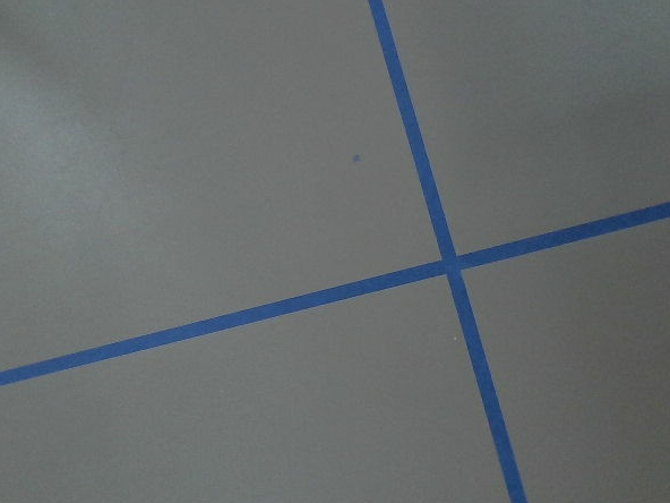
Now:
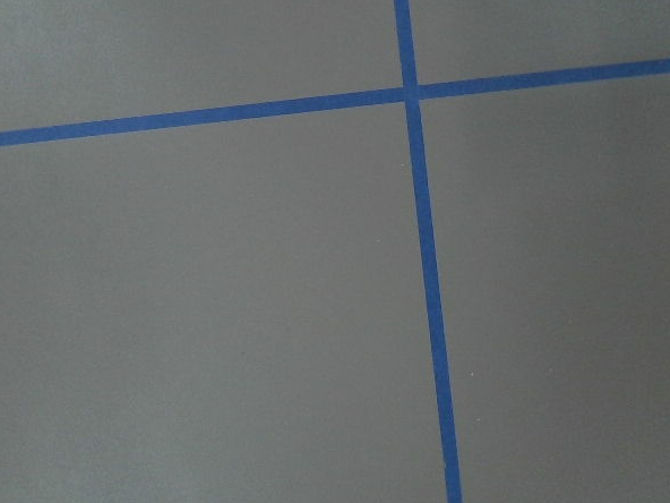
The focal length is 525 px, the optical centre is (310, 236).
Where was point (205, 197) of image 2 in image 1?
[261, 396]
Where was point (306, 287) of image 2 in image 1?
[376, 480]
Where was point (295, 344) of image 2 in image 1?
out of view
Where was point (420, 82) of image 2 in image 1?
[458, 252]
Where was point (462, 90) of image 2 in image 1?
[502, 254]
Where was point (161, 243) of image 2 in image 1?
[223, 449]
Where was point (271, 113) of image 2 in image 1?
[314, 304]
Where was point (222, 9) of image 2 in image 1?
[254, 210]
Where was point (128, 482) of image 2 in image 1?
out of view
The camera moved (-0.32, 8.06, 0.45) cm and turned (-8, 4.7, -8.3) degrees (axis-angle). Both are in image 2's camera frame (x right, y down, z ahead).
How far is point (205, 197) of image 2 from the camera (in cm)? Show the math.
Match in image 1: (261, 396)
Lens distortion: small
Without the rotation = (261, 396) rotated by (8, -4.7, 8.3) degrees = (202, 309)
Shift in y = 309 - 197 = 112 px
Pixels from centre = 309 - 236 = 73 px
Depth = (focal length × move down - pixels from centre × move ahead) / shift = (525 × 8.06 - 73 × 0.45) / 112 = (4231.5 - 32.85) / 112 = 4198.65 / 112 = 37.5 cm
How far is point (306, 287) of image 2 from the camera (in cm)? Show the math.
Match in image 1: (376, 480)
Lens distortion: small
Without the rotation = (376, 480) rotated by (8, -4.7, 8.3) degrees = (302, 399)
Shift in y = 399 - 287 = 112 px
Pixels from centre = 399 - 236 = 163 px
Depth = (focal length × move down - pixels from centre × move ahead) / shift = (525 × 8.06 - 163 × 0.45) / 112 = (4231.5 - 73.35) / 112 = 4158.15 / 112 = 37.1 cm
